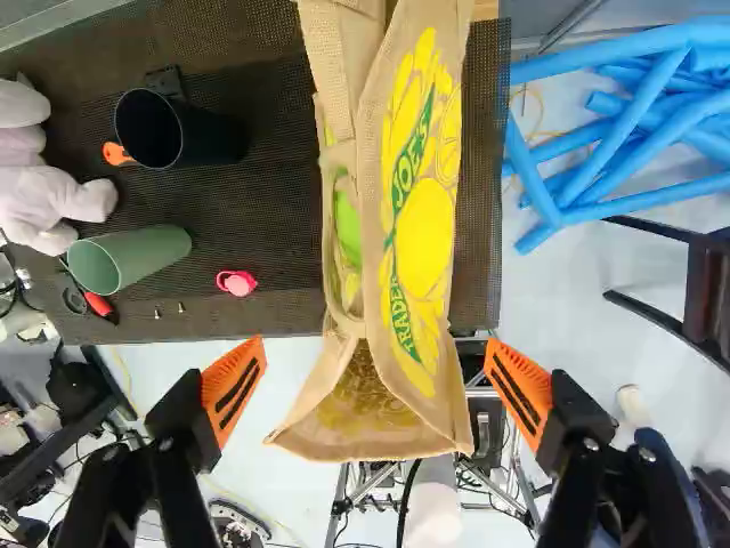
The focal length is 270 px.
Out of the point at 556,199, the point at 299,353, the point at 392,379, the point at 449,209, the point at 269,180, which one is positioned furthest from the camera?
the point at 299,353

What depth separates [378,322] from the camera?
0.817 ft

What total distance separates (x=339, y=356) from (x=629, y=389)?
1.713 metres

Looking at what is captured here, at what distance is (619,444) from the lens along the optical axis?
4.588 ft

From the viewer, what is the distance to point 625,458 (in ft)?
0.334

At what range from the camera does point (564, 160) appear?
96.8 centimetres

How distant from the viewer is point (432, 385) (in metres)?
0.293

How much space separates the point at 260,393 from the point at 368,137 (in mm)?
1673

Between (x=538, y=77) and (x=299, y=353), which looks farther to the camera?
(x=299, y=353)

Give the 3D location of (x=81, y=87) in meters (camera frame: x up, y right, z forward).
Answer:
(0.343, -0.509, 0.448)

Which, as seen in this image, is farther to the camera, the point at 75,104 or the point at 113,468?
the point at 75,104

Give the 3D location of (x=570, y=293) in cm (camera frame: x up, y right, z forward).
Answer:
(-3.7, 84.6, 117.5)

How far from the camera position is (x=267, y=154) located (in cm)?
46.7

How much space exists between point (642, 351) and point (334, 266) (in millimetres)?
1616

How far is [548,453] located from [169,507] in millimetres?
142

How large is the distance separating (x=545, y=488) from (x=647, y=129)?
6.190 feet

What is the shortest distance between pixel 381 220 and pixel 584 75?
3.690ft

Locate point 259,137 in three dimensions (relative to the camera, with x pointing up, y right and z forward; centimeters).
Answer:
(24.9, -19.5, 45.8)

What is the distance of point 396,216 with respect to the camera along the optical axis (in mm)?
291

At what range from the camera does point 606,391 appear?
133.4 centimetres

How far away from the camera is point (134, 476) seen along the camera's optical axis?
0.102 meters

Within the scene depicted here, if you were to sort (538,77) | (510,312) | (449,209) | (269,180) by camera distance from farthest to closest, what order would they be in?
(510,312), (538,77), (269,180), (449,209)

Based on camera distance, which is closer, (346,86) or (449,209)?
(346,86)
